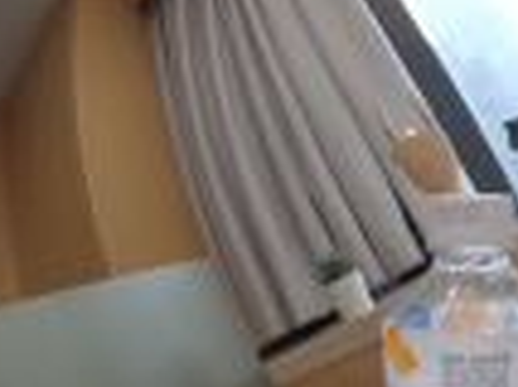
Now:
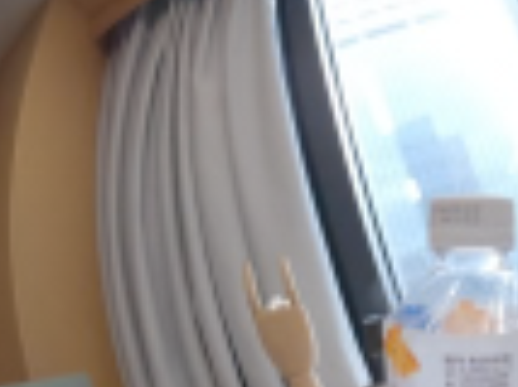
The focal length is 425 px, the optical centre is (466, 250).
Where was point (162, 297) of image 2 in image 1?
[270, 186]
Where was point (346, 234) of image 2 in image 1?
[438, 100]
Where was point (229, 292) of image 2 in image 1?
[344, 160]
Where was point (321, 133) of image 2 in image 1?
[395, 20]
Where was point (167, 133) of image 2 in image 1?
[245, 45]
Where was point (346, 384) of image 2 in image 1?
hidden
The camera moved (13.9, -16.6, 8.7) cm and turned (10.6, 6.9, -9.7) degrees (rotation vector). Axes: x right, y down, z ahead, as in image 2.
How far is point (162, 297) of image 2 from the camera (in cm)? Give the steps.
Match in image 1: (270, 186)
Lens distortion: too large to triangulate
Depth ≈ 73.2 cm
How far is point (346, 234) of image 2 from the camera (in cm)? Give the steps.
Match in image 1: (438, 100)
Lens distortion: too large to triangulate
Depth ≈ 98.1 cm
